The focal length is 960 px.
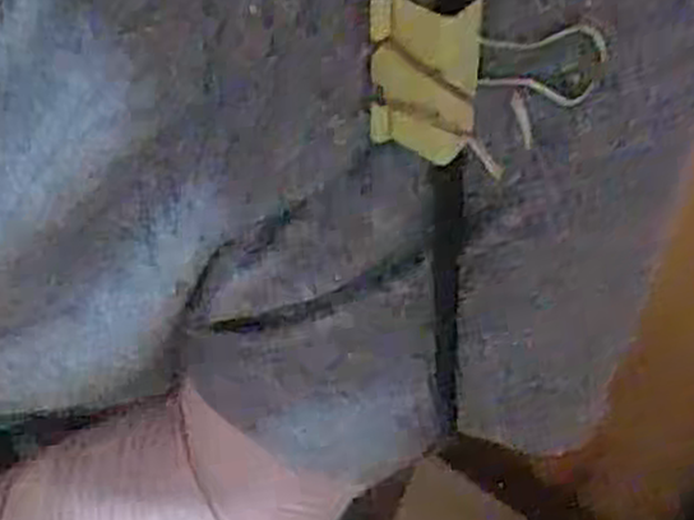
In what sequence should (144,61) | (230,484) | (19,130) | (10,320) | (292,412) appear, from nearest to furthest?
(144,61) < (19,130) < (10,320) < (292,412) < (230,484)

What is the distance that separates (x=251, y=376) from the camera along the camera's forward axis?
25.7 centimetres

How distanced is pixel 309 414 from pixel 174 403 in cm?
12.2

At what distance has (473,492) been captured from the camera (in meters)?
1.20

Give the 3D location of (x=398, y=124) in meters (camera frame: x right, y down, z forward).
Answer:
(0.009, -0.023, 0.161)

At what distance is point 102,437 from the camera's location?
37.1cm

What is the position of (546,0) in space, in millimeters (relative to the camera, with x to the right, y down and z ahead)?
(31, -40, 152)

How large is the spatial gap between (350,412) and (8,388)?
0.09m

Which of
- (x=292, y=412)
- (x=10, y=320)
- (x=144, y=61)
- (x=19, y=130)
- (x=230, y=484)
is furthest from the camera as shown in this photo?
(x=230, y=484)

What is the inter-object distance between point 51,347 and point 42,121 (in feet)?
0.22

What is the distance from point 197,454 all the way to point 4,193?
6.77 inches

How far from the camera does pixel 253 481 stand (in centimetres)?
34.4

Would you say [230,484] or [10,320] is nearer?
[10,320]

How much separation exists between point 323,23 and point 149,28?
0.04 metres

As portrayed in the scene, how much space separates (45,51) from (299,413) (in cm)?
11.7

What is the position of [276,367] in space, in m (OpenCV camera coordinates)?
(-0.019, 0.028, 0.252)

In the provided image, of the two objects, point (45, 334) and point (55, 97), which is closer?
point (55, 97)

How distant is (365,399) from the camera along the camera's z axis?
243 millimetres

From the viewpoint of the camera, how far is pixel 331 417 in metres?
0.25

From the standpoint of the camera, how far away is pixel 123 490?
14.06 inches

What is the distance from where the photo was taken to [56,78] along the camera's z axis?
0.617 ft

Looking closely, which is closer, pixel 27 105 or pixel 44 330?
pixel 27 105

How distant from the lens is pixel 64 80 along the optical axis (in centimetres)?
18.8
